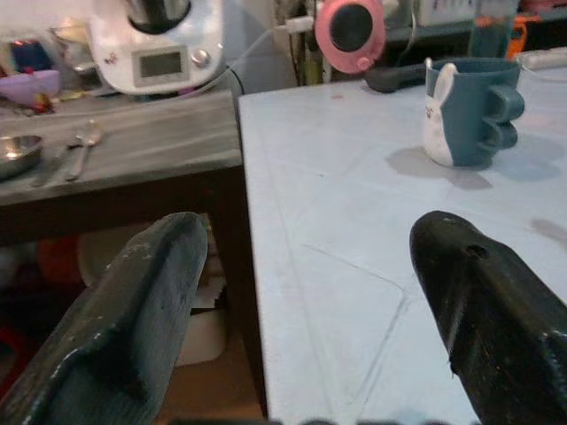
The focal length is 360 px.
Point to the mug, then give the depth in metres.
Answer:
(469,111), 0.320 metres

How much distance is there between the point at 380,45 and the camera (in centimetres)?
70.9

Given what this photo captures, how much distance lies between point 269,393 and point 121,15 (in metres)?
0.884

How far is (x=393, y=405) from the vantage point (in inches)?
6.50

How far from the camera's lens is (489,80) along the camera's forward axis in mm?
302

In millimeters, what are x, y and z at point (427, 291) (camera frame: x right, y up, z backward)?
(36, -21, -94)

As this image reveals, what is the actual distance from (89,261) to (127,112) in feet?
1.493

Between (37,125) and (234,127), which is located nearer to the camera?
(234,127)

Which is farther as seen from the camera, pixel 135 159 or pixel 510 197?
pixel 135 159

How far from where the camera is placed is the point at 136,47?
0.772 meters

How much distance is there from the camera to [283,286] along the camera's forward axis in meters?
0.244

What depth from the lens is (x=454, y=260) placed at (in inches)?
3.10

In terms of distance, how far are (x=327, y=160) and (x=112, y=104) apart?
1.983ft

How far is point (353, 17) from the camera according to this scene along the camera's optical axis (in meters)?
0.670

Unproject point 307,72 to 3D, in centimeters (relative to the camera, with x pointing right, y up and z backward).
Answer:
(5.1, 37.5, -95.6)

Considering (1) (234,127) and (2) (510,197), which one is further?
(1) (234,127)

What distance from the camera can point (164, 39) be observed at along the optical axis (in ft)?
2.540

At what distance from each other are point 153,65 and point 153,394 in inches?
32.38
